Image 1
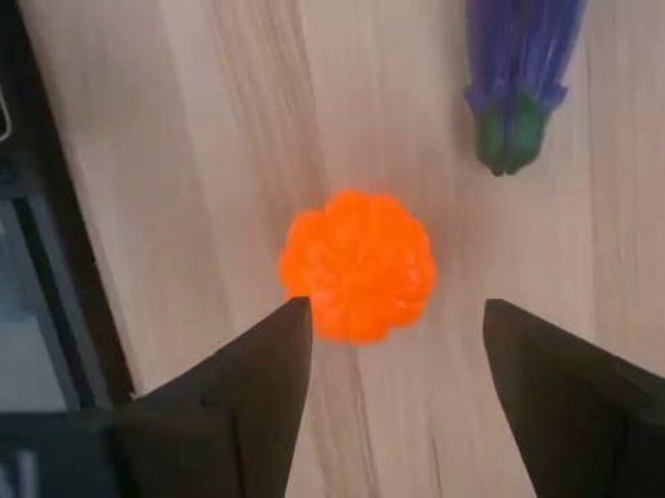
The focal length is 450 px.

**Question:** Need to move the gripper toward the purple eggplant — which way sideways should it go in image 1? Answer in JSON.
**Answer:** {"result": "right"}

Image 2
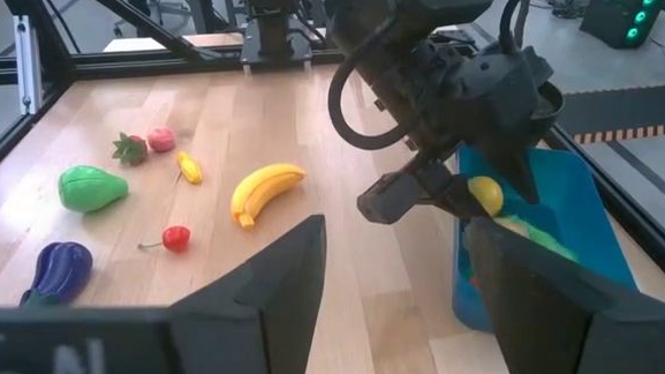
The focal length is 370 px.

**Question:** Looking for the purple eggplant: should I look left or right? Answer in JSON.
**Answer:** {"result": "left"}

